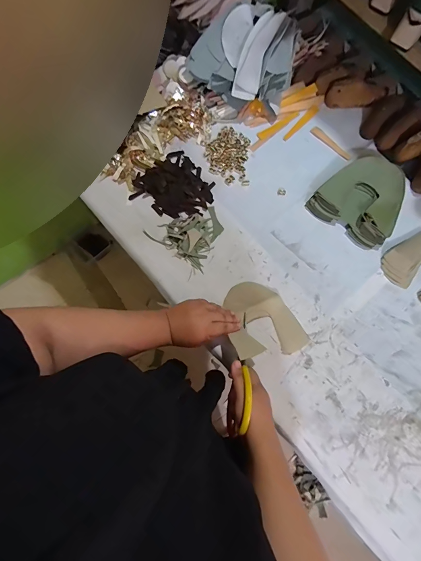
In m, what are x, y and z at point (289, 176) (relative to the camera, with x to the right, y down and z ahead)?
(0.178, -0.234, 0.679)

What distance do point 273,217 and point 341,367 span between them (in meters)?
0.335

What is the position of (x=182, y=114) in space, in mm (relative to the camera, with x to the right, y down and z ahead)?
(-65, -394, 711)

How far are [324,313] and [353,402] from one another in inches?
6.76

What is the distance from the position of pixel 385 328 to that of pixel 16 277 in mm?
1509

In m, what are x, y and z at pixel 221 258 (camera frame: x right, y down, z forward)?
(0.024, -0.047, 0.633)

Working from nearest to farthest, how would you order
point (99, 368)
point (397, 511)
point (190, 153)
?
point (99, 368) → point (397, 511) → point (190, 153)

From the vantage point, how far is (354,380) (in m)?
0.572

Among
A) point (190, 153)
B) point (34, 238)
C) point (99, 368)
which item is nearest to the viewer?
point (99, 368)

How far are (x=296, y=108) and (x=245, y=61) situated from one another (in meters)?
0.163

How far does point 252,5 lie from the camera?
2.151 ft

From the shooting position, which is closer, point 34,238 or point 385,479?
point 385,479

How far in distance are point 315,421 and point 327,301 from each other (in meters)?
0.228

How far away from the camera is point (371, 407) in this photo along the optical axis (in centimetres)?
55.8

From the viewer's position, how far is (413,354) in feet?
1.889

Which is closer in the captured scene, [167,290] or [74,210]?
[167,290]

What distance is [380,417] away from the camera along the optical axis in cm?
55.3

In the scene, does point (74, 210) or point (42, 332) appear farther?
point (74, 210)

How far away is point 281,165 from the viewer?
0.687 m

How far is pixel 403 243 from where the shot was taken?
62.4 centimetres

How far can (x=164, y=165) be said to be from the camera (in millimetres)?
667

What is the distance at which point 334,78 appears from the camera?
0.684 meters

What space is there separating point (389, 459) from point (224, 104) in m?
0.804
